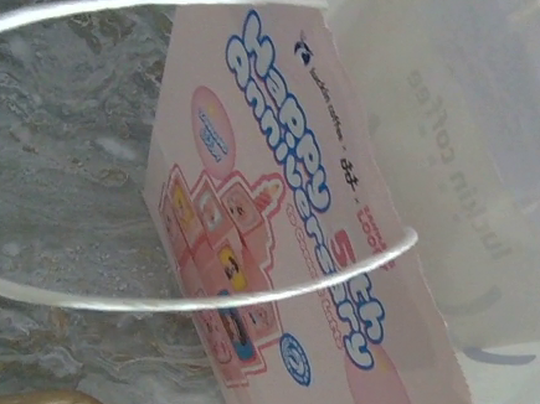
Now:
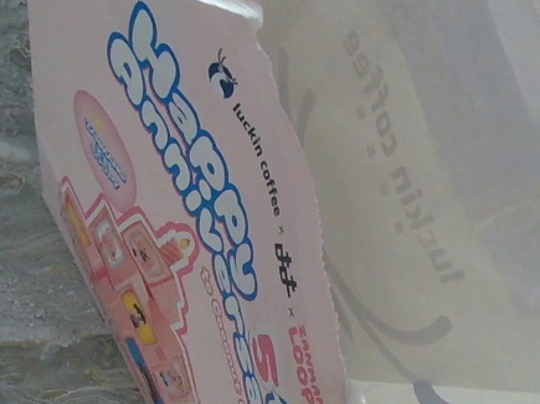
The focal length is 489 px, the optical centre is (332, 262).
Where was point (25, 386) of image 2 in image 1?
[101, 347]
